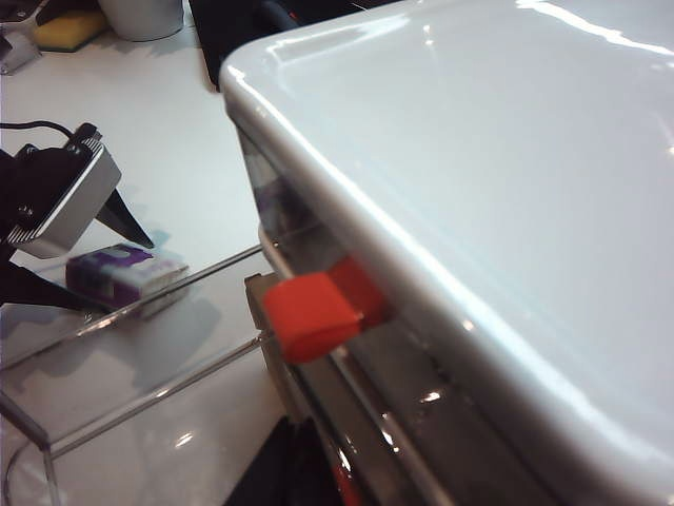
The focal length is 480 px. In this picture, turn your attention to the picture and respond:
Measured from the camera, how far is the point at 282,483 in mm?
85

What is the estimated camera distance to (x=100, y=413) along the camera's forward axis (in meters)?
0.323

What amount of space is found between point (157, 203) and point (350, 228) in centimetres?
45.0

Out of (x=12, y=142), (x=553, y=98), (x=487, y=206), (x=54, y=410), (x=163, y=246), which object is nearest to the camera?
(x=487, y=206)

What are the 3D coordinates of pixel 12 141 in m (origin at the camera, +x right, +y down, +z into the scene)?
(-0.407, -0.135, 0.590)

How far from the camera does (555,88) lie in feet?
0.343

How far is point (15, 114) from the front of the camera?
645 mm

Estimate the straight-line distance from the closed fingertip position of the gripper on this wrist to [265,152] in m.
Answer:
0.061

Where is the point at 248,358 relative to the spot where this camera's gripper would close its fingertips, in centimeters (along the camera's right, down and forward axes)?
(-6.0, 4.1, 25.3)

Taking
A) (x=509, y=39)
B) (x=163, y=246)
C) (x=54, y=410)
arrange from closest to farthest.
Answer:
(x=509, y=39)
(x=54, y=410)
(x=163, y=246)

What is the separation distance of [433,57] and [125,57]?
788mm

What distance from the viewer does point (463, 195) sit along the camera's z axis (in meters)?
0.080

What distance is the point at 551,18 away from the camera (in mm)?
130

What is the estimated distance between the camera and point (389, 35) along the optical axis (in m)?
0.125

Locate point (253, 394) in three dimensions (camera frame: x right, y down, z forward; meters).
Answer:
(-0.061, 0.098, 0.327)

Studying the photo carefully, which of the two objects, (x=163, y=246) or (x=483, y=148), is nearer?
(x=483, y=148)

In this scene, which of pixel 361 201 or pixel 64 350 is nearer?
pixel 361 201

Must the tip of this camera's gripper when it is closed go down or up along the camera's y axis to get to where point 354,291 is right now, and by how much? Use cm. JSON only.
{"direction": "up", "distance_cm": 3.0}

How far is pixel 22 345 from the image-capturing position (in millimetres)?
369

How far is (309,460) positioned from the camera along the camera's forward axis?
0.084 m

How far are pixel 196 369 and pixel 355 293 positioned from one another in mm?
290

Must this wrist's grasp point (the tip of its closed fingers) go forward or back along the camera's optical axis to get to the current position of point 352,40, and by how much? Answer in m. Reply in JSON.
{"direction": "forward", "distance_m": 0.028}

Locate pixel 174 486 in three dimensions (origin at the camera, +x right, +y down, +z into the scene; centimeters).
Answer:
(-10.1, 14.0, 28.7)

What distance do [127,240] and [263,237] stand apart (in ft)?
1.121

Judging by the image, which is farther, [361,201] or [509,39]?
[509,39]

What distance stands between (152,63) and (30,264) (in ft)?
1.409

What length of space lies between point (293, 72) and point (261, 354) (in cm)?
26.9
